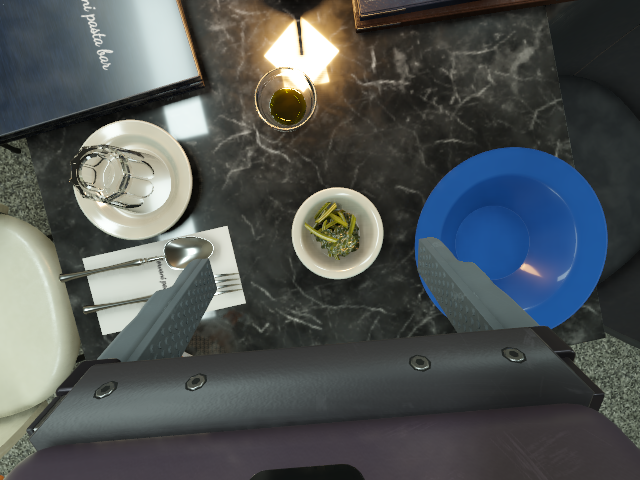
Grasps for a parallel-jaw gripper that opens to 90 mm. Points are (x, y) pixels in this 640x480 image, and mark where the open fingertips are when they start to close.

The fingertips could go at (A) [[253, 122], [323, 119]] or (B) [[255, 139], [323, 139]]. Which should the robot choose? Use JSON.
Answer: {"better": "A", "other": "slips"}

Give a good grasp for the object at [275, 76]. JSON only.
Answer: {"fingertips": [[255, 118], [321, 100]]}

